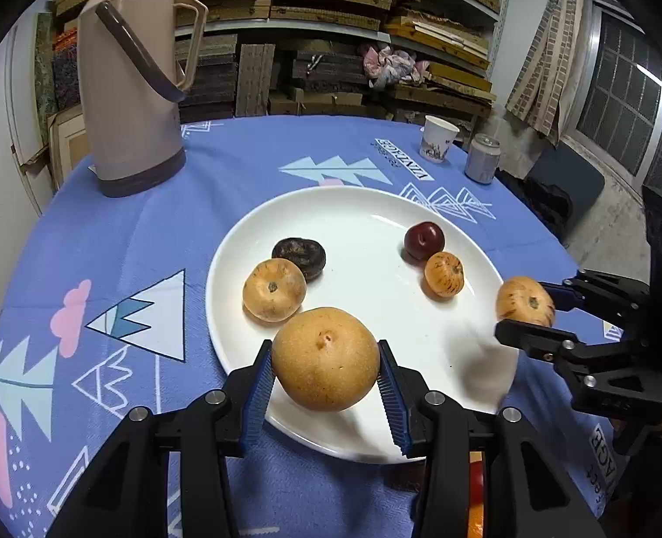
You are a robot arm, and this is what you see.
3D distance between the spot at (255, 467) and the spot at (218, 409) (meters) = 0.099
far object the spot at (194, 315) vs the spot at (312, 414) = spot at (194, 315)
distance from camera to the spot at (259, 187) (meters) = 0.325
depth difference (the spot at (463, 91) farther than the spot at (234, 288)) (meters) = 0.949
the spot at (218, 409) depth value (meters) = 0.068
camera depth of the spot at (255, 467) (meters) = 0.127
